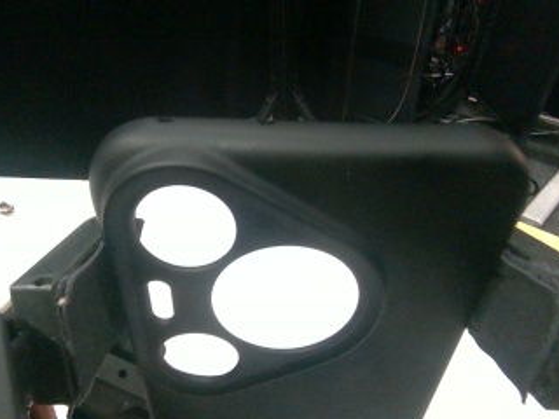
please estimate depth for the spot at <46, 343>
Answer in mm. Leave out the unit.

64

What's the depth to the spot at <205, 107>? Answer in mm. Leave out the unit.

1418

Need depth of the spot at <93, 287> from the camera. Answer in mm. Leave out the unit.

71

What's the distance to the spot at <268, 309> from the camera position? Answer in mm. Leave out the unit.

78

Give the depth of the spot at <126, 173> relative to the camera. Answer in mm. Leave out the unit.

63

